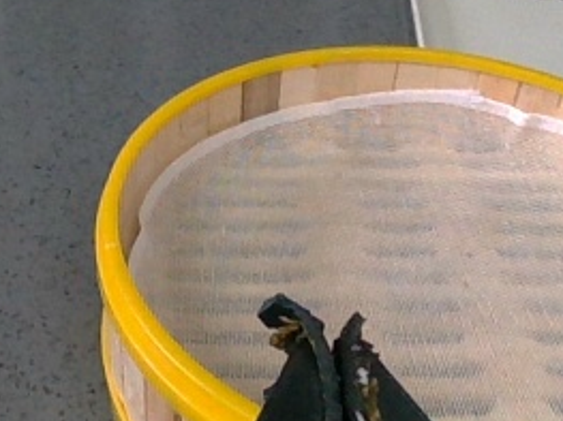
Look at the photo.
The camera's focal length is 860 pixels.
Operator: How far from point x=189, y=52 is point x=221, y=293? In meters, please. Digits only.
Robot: 0.234
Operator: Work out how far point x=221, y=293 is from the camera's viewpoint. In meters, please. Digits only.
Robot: 0.283
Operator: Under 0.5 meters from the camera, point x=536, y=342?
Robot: yep
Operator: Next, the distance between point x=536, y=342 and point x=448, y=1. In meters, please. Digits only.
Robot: 0.346
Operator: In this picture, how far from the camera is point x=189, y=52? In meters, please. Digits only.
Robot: 0.483
